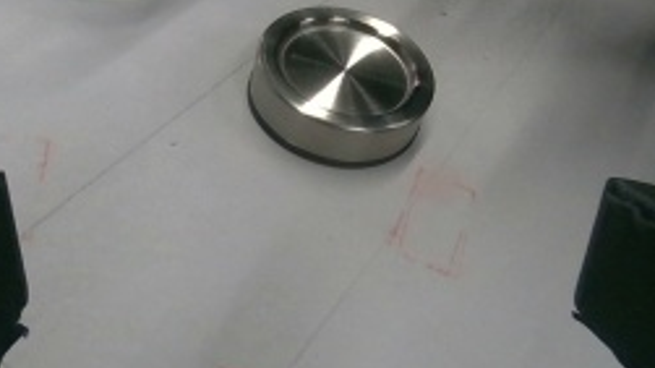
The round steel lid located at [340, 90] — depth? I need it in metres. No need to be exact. 0.21 m
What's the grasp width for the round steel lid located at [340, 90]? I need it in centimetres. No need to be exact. 7 cm
